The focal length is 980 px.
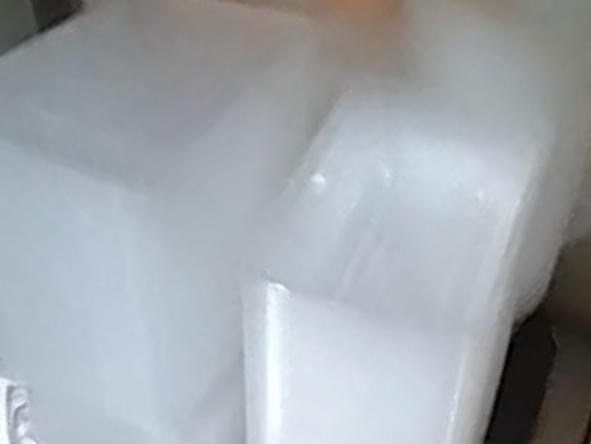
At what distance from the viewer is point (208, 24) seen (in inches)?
21.03

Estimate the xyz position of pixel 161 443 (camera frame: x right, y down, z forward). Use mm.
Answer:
(-70, 119, 541)

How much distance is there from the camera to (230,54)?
51.7cm

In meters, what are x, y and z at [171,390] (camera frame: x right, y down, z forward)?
(-0.062, 0.086, 0.515)

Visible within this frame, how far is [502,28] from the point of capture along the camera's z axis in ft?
1.757

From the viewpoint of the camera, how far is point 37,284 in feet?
1.593

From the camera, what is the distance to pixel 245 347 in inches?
19.70

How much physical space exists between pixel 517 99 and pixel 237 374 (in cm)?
21.2

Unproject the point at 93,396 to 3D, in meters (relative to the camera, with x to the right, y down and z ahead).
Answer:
(-0.102, 0.090, 0.523)

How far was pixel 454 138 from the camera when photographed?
540 millimetres

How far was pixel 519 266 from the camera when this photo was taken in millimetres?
567

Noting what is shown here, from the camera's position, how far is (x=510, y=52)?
53.5 centimetres

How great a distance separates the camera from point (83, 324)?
1.620 feet

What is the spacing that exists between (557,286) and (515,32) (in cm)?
21.1
